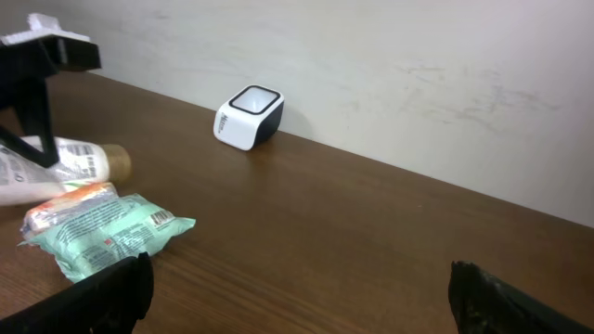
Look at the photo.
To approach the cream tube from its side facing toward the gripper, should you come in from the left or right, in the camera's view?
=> Right.
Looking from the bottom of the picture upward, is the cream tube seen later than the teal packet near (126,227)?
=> Yes.
